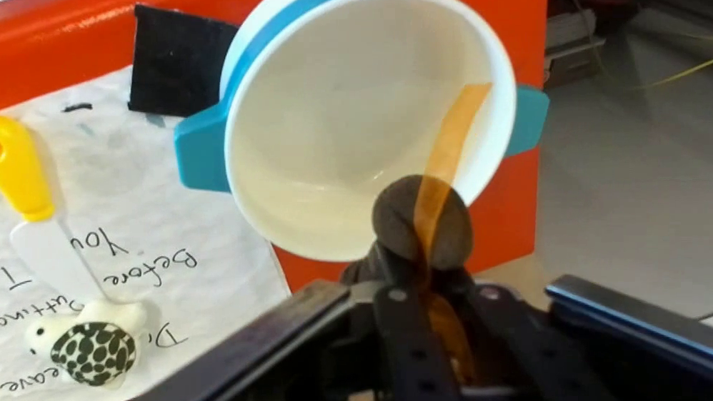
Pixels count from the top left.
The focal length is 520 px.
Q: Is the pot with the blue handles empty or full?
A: Empty
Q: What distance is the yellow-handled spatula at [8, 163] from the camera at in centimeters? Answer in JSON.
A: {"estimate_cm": 22.5}
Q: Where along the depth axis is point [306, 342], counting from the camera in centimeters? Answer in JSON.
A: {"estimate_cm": 10.6}
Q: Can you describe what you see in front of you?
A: My dark gripper is over a white pot with teal handles on a red-orange surface, beside a white sheet with handwriting that holds a yellow-handled utensil and a small spotted turtle-like figure.
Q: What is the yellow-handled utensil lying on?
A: The white sheet with handwriting
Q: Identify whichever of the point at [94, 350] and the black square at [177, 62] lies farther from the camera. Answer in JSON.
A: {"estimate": "point at [94, 350]"}
